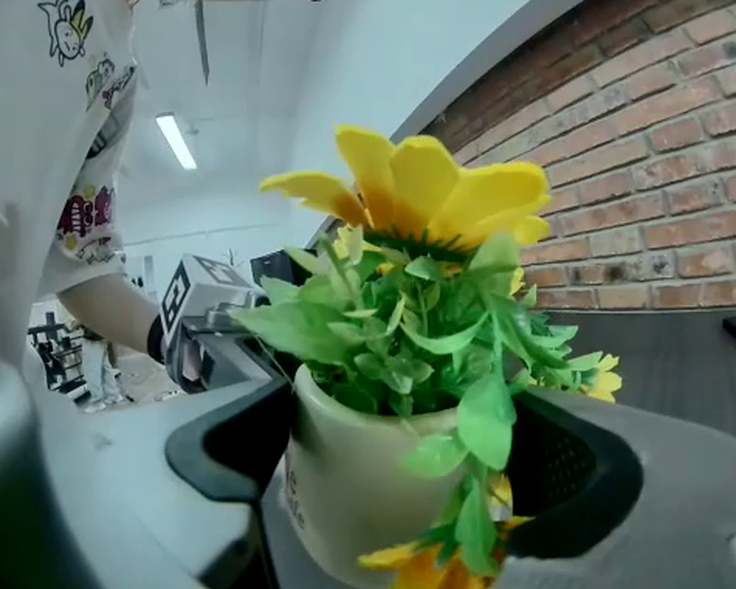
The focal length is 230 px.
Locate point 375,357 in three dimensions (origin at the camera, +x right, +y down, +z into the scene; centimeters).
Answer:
(0.3, 2.6, 9.8)

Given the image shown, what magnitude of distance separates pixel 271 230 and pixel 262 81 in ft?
7.043

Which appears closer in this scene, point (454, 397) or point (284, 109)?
point (454, 397)

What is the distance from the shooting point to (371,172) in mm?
84

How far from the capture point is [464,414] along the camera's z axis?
8.2 cm

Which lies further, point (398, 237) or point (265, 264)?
point (265, 264)

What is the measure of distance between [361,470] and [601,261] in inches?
22.53

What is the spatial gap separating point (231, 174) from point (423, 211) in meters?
4.295

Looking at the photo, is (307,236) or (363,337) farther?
(307,236)

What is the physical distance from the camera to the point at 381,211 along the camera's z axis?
9.3 centimetres

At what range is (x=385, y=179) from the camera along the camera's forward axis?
8.4 centimetres

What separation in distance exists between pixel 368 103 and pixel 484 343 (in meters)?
1.083

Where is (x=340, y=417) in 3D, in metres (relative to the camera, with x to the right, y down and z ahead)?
(-0.012, 0.050, 0.091)

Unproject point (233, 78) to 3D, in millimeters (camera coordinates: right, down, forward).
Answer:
(-1340, -1985, 1557)

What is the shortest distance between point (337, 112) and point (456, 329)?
147.0 cm

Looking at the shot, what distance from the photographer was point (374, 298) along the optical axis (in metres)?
0.101

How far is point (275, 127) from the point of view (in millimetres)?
2460

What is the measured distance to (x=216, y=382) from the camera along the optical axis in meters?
0.137

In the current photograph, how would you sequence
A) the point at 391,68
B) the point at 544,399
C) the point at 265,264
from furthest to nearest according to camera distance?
the point at 265,264
the point at 391,68
the point at 544,399

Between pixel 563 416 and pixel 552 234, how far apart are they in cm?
55.8

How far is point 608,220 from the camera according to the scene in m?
0.321

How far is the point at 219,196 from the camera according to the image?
3220 mm

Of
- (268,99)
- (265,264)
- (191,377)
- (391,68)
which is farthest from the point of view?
(268,99)
